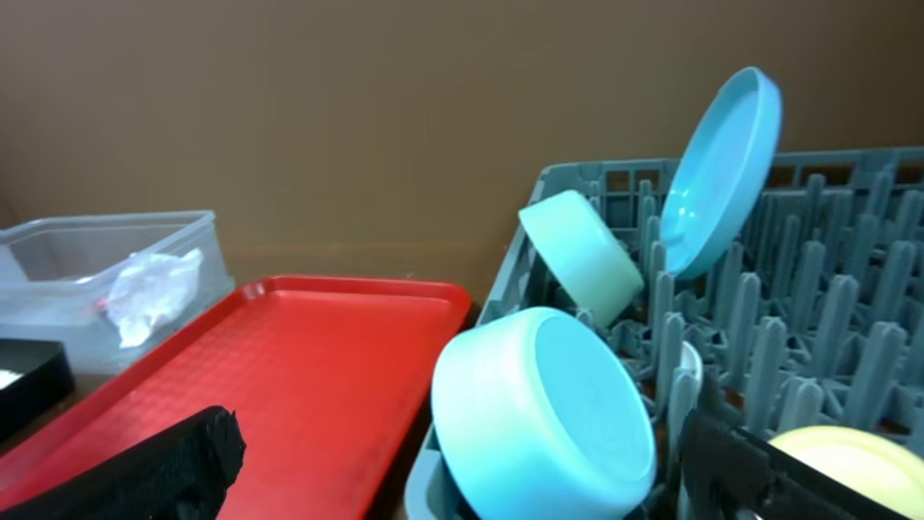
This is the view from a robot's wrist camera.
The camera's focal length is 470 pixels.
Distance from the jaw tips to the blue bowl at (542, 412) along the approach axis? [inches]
2.9 inches.
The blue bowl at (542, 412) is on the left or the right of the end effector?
Right.
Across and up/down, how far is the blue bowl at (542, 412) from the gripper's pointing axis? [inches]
1.3 inches right, 2.4 inches down.
